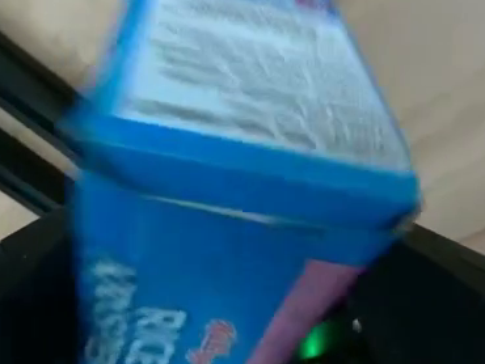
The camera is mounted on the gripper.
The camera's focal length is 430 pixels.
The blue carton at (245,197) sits five centimetres from the camera.
